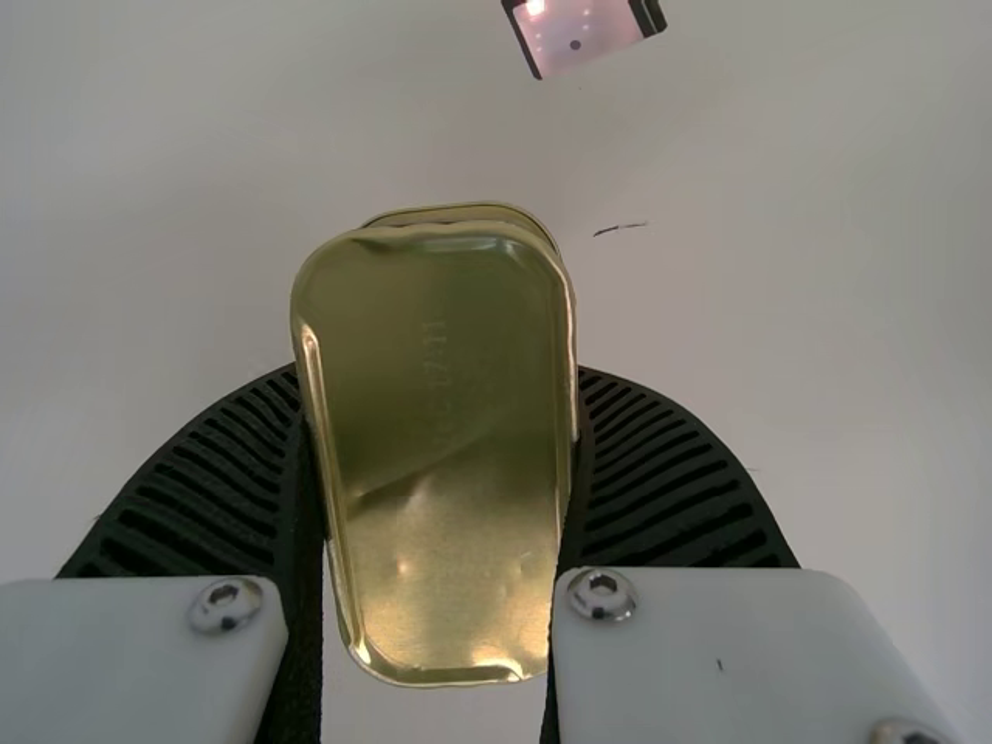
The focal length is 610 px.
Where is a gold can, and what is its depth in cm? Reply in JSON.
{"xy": [436, 313], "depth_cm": 10.2}
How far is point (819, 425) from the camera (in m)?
0.25
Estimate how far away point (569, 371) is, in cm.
10.5
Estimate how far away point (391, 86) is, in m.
0.25
